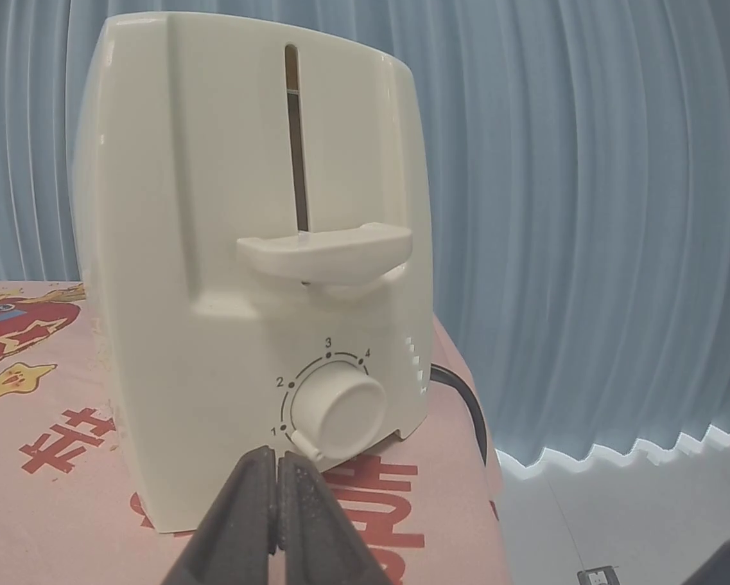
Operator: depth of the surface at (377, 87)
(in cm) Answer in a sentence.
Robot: The surface at (377, 87) has a depth from the camera of 10.9 cm.
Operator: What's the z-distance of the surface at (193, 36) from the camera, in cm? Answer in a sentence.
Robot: The camera is separated from the surface at (193, 36) by 6.4 cm.
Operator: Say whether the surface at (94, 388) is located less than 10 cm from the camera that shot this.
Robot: No.
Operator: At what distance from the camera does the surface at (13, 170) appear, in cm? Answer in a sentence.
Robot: The range from the camera to the surface at (13, 170) is 85.4 cm.
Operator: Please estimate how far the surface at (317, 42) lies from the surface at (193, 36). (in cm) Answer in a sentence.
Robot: The real-world distance between the surface at (317, 42) and the surface at (193, 36) is approximately 4.1 cm.
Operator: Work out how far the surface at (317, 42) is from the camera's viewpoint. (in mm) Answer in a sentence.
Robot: In this image, the depth of the surface at (317, 42) is roughly 90 mm.
